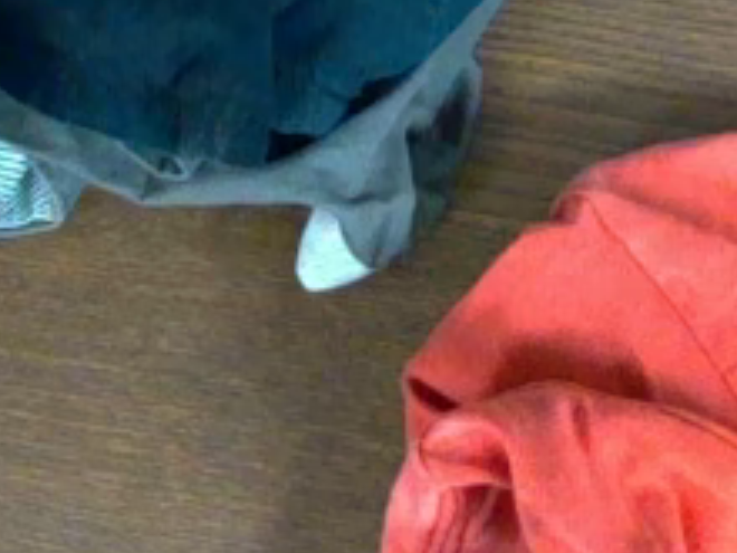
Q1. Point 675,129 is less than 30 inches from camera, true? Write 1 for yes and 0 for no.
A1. 1

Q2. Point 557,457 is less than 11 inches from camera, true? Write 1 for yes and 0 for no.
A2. 1

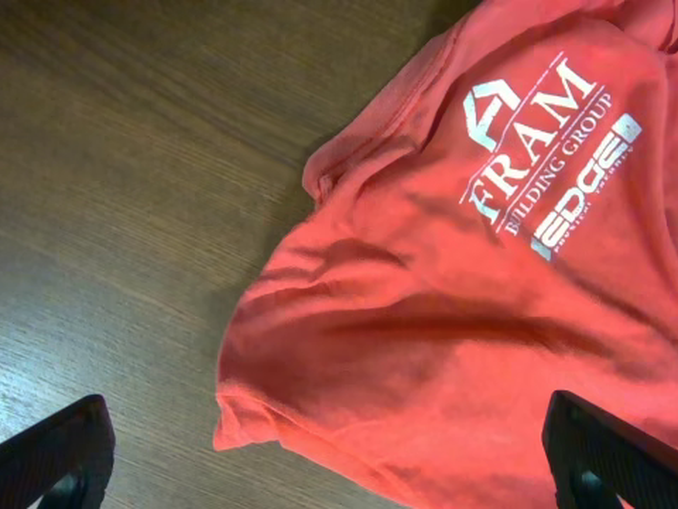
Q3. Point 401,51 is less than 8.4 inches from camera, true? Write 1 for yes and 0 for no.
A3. 0

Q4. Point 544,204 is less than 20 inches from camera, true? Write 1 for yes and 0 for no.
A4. 1

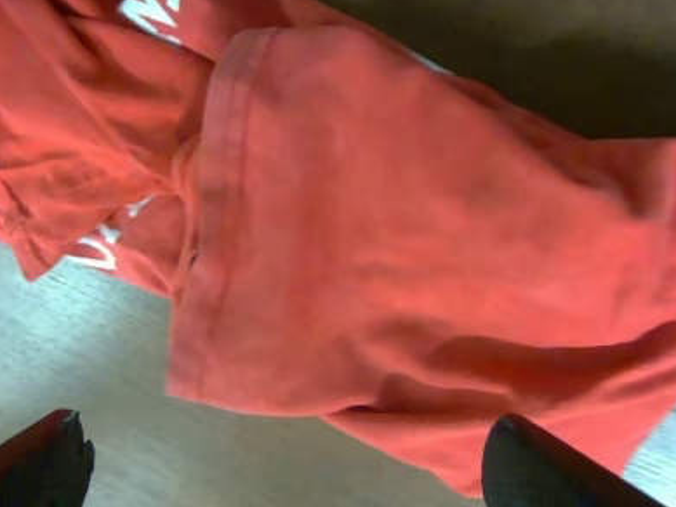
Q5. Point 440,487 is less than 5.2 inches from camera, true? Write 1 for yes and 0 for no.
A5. 0

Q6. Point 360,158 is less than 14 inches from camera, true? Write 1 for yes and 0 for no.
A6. 1

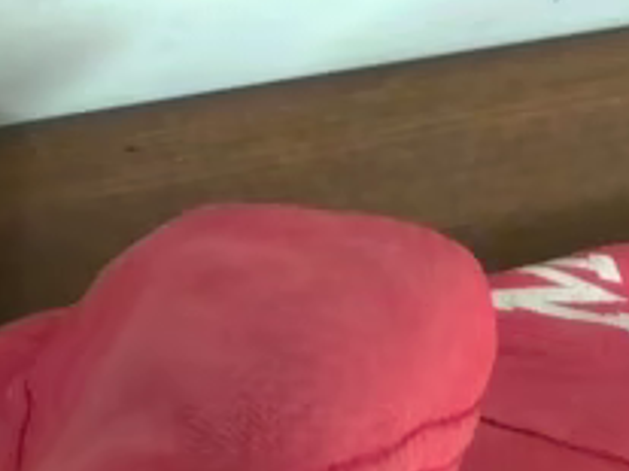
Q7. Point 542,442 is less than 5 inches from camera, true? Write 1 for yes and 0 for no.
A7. 0

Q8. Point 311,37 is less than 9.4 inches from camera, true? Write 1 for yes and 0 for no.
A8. 0

